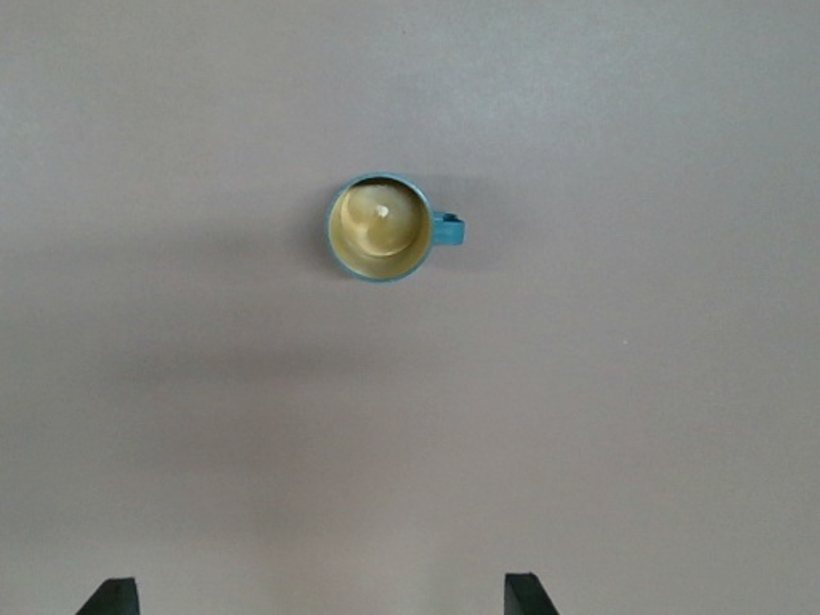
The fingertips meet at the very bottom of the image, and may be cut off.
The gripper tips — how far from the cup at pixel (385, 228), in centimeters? around 42.5 cm
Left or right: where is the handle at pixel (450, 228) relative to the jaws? right
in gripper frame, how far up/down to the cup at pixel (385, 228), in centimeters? 13.0 cm up
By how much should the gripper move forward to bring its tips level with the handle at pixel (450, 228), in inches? around 12.8 in
